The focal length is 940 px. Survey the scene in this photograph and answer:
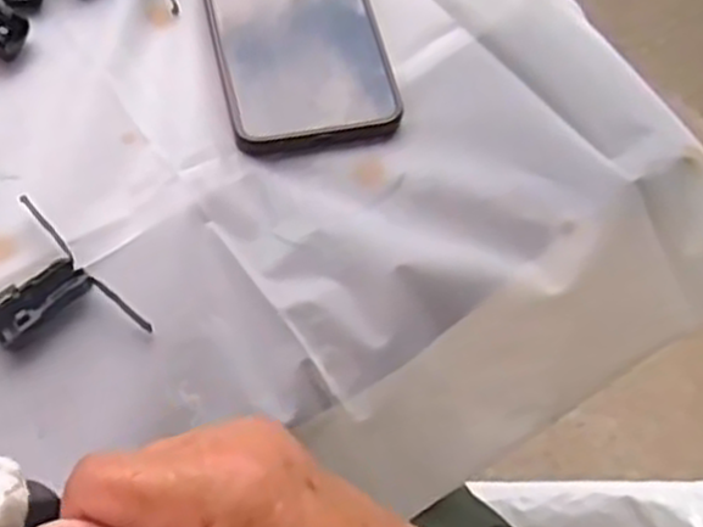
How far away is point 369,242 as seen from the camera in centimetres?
41.5

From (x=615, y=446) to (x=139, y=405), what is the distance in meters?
0.697

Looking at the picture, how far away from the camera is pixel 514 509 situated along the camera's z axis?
0.773 m

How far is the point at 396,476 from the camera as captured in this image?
1.324ft

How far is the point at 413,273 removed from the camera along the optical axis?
41.0 cm

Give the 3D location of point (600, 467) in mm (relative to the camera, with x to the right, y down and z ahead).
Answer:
(226, 197, 953)

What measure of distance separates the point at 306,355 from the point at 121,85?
6.46 inches

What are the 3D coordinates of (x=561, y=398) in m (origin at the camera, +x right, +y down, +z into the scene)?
(0.084, 0.058, 0.419)

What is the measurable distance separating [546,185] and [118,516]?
26.5 centimetres

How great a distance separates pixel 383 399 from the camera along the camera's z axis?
396 mm

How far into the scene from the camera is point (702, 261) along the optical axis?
44.9cm

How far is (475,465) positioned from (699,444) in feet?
2.080

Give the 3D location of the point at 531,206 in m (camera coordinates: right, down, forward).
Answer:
(0.073, -0.023, 0.431)

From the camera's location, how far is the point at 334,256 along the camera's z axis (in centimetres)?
41.1

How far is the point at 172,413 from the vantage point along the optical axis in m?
0.365

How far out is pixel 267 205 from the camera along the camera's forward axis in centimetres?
42.1
